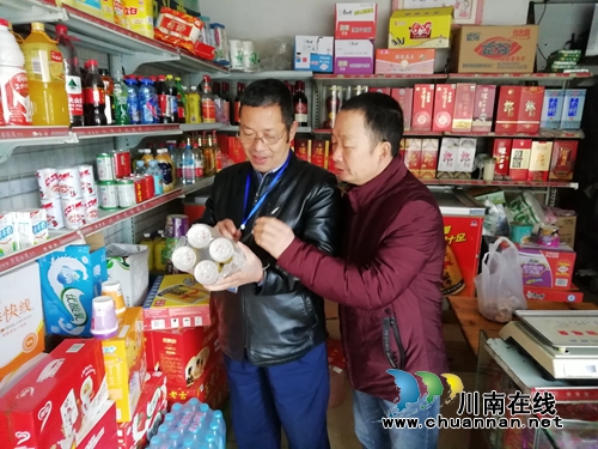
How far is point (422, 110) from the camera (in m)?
3.034
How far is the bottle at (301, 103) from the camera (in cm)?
314.7
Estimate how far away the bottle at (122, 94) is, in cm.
194.0
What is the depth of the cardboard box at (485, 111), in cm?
304.0
